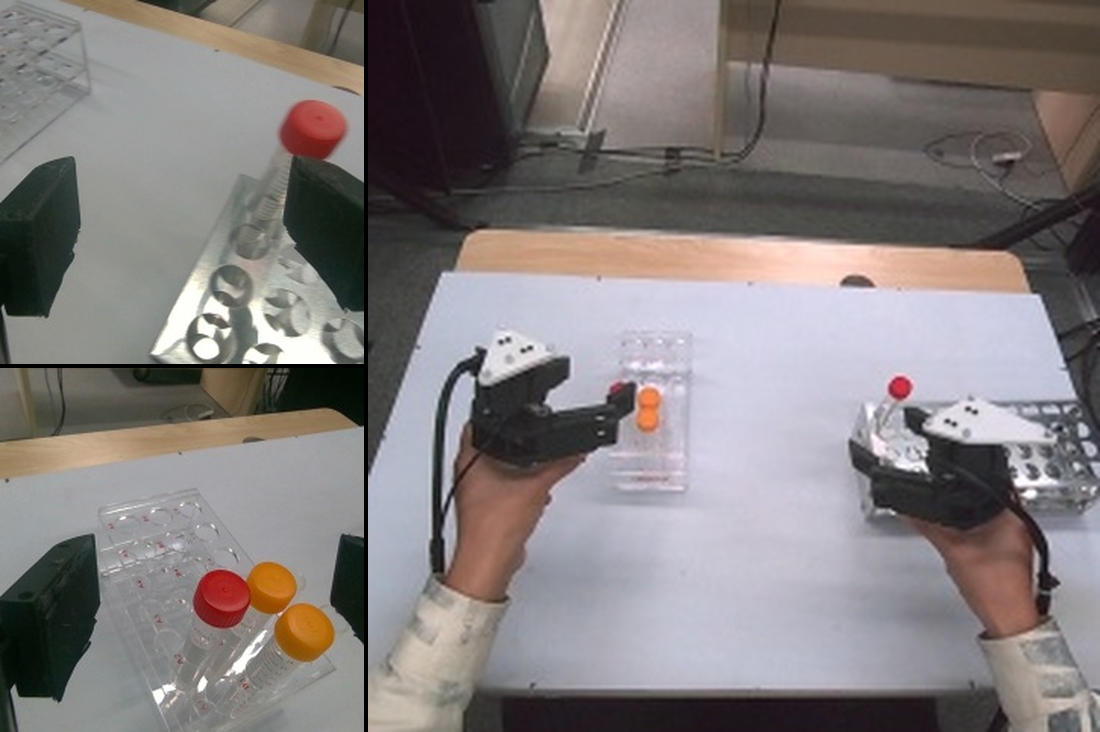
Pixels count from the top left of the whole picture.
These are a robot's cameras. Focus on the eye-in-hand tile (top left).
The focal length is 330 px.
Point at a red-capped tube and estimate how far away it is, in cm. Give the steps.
Location: (308, 137)
Edge pixels: (288, 114), (335, 145)
Size in pixels = √((335 - 288)² + (145 - 114)²) = 56 px
True size ≈ 1.9 cm
Distance from the camera = focal length × true size / size in pixels = 330 × 1.9 / 56 = 11.2 cm
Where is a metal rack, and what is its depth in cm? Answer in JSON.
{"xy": [263, 303], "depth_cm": 13.3}
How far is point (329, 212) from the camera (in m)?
0.082
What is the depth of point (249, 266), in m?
0.143
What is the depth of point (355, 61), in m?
1.650
